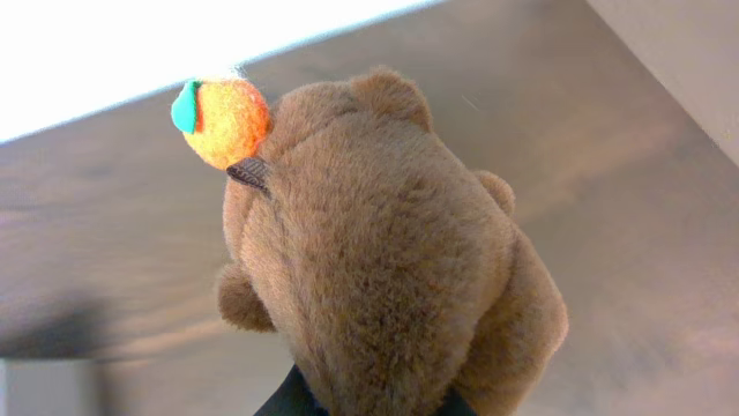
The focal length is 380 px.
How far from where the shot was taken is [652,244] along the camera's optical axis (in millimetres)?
379

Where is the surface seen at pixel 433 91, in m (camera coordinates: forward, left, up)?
(0.477, -0.086, 0.146)

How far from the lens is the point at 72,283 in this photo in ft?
1.358

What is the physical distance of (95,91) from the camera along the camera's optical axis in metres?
0.478

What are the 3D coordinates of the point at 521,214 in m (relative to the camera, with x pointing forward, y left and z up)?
(0.404, -0.168, -0.009)

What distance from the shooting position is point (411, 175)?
2.85 inches

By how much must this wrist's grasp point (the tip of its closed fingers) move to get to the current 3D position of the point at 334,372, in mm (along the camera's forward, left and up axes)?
(-30, 5, 6)

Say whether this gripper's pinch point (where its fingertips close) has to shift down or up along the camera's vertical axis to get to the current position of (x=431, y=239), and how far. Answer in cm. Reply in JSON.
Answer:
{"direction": "up", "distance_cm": 2.9}

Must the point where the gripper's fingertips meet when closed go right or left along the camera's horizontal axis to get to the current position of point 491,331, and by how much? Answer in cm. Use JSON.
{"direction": "right", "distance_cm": 2.7}

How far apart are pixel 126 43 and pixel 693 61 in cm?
65.2

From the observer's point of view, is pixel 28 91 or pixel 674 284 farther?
pixel 28 91

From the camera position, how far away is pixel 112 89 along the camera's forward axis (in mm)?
484

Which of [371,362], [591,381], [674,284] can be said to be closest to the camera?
[371,362]

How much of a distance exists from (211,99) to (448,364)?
0.070 meters

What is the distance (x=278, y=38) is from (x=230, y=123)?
48.7 cm

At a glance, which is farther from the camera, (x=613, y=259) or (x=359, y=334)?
(x=613, y=259)

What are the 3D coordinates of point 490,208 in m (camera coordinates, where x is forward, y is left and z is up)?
(0.076, -0.025, 0.000)

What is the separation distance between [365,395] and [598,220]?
1.357 feet

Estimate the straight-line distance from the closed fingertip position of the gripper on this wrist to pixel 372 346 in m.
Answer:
0.034

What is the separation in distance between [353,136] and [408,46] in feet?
1.585

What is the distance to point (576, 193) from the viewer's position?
1.337 feet

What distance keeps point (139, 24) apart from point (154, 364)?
1.229 feet

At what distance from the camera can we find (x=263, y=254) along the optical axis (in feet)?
0.238

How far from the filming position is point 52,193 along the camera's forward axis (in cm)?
46.2

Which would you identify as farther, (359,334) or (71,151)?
(71,151)

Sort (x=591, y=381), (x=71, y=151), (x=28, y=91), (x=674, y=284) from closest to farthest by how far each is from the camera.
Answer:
1. (x=591, y=381)
2. (x=674, y=284)
3. (x=28, y=91)
4. (x=71, y=151)

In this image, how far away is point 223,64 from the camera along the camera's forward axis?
512 millimetres
